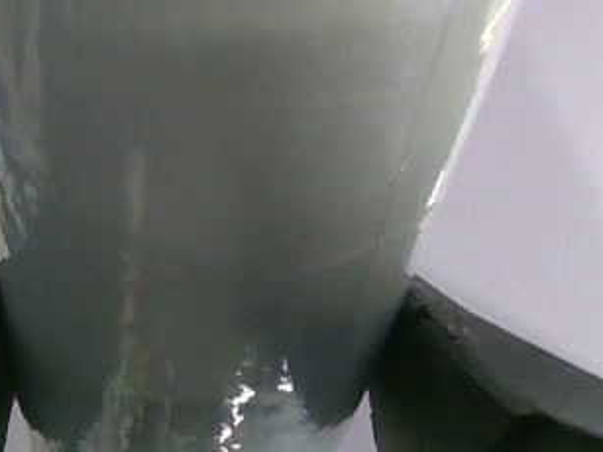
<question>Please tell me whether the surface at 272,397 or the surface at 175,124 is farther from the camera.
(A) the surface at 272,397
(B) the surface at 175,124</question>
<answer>A</answer>
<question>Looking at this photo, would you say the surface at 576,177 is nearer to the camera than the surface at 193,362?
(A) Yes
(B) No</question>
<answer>B</answer>
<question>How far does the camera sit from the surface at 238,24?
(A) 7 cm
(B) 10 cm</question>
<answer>A</answer>
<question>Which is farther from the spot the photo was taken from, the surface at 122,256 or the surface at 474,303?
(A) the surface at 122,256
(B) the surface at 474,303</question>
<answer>B</answer>
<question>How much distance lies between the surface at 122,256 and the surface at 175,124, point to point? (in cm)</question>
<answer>2 cm</answer>
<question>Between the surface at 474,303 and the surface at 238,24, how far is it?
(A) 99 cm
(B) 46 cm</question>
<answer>A</answer>
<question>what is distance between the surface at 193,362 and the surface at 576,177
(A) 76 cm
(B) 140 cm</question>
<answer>A</answer>
